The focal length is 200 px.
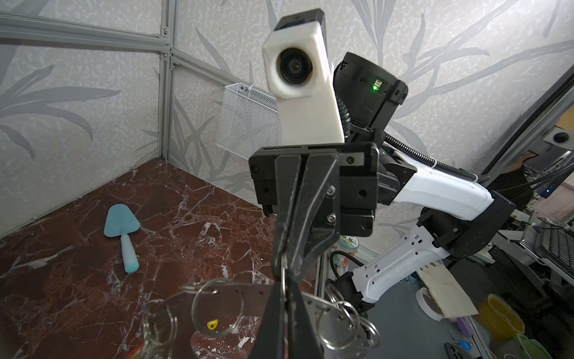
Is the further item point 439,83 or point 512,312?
point 512,312

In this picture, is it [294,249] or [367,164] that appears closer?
[294,249]

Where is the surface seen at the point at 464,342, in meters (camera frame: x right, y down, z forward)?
(0.564, 0.483, 0.636)

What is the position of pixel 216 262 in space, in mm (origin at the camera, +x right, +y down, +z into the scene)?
(-191, 215, 556)

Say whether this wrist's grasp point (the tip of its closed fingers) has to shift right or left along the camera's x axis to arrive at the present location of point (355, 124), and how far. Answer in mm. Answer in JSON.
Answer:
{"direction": "right", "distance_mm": 72}

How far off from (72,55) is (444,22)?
0.857 meters

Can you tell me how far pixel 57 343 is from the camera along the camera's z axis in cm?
34.4

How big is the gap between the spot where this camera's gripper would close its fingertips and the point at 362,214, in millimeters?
93

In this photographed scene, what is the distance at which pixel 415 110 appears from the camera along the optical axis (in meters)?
0.577

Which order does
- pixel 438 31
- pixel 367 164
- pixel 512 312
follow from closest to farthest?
pixel 367 164 → pixel 438 31 → pixel 512 312

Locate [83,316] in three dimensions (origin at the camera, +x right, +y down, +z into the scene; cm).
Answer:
(-38.3, 24.4, 38.0)

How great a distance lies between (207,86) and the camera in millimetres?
686

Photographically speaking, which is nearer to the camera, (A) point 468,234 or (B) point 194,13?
(A) point 468,234

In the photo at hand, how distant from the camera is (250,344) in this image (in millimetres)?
441

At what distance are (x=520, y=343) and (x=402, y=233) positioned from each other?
1737mm

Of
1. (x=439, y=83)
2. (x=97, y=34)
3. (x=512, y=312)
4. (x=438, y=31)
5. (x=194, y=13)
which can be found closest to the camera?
(x=97, y=34)

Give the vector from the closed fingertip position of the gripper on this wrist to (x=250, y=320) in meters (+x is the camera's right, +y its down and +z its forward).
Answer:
(-0.084, 0.261, 0.382)

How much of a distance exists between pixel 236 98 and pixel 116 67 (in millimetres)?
323

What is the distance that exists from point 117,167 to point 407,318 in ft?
3.419

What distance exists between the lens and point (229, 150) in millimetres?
653

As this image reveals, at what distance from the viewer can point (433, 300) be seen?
0.703m

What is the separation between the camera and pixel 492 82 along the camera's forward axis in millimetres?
512

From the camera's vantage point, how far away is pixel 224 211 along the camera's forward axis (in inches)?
27.74

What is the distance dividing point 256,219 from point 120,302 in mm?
408

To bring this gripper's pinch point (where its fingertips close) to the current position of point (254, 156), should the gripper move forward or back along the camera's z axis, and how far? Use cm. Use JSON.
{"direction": "forward", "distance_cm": 6.8}

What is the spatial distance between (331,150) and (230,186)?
2.448ft

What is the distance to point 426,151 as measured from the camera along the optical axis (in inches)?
24.25
